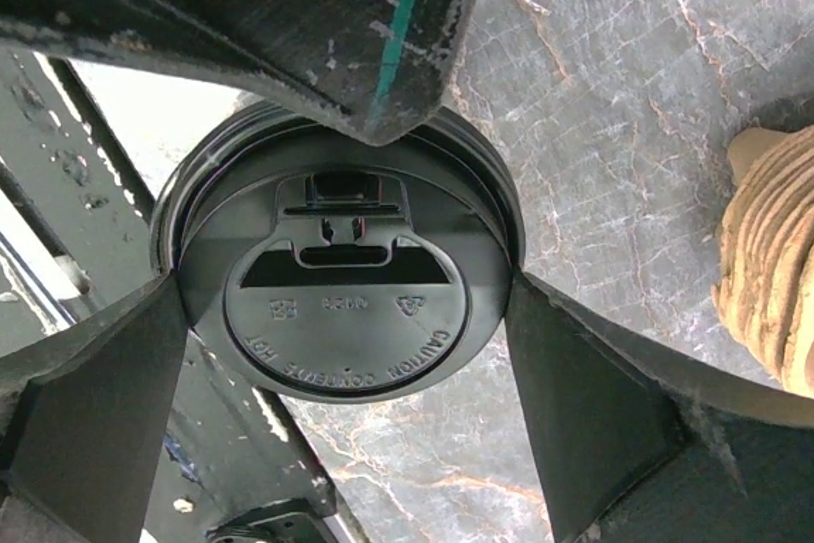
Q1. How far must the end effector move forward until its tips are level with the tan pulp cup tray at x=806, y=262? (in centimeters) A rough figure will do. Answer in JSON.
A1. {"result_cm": 3}

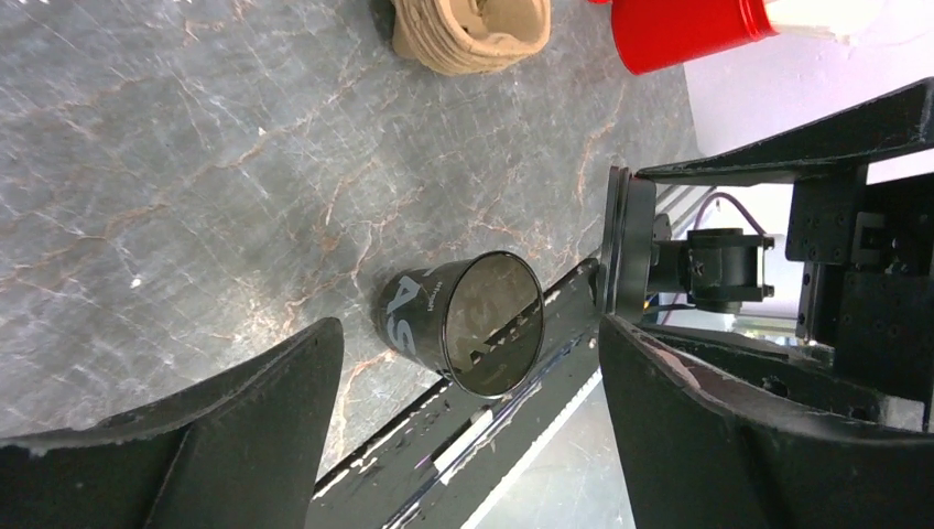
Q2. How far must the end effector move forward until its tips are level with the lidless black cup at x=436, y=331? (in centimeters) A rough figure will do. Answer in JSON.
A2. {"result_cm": 6}

